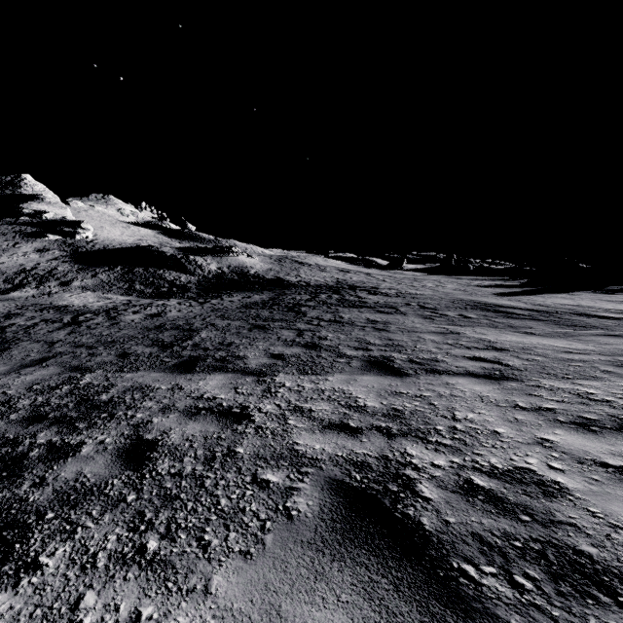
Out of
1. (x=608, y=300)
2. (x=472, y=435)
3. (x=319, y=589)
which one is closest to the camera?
(x=319, y=589)

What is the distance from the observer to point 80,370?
6922 mm

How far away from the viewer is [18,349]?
352 inches

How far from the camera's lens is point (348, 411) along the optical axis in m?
3.74

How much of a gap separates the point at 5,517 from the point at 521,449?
13.1 feet

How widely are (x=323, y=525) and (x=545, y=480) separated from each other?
1609 mm

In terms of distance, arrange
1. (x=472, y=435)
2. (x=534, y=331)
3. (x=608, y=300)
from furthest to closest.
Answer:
(x=608, y=300), (x=534, y=331), (x=472, y=435)

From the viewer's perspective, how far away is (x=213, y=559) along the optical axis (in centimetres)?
171

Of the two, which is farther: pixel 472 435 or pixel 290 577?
pixel 472 435

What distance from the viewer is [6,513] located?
2275 millimetres

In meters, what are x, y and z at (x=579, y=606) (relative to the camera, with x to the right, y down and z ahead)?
(1.12, 1.24, 1.31)

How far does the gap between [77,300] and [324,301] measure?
17.1 metres

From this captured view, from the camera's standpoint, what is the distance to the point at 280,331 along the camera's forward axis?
9875 mm

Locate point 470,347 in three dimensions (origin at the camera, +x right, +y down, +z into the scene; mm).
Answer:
(3654, 816, 7152)

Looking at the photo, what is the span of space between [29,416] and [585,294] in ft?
115

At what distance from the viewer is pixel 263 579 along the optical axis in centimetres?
155

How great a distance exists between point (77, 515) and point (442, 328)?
970 centimetres

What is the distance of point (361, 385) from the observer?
190 inches

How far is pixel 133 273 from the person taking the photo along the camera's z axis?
3297 centimetres

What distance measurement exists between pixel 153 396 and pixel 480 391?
4.77 metres

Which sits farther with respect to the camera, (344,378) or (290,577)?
(344,378)

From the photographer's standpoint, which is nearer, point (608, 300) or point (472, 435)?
point (472, 435)

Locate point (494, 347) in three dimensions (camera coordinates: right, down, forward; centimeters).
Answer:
(412, 80, 704)
